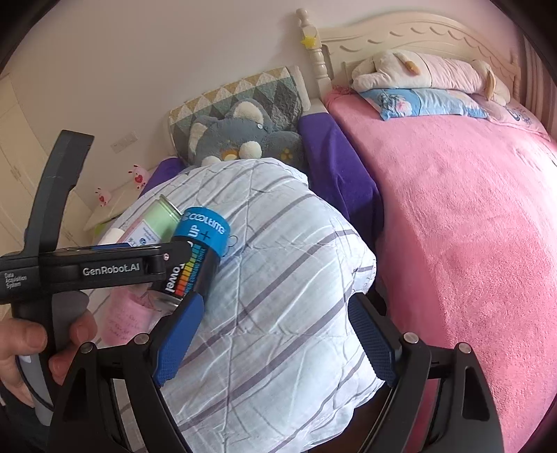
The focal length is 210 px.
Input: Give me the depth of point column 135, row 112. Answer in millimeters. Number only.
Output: 971
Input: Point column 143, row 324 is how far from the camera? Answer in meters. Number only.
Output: 0.207
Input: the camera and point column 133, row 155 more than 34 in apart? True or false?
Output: true
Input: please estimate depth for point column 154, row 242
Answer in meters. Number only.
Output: 0.264
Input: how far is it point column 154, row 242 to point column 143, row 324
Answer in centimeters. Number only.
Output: 11.3
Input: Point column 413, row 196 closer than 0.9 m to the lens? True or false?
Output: true
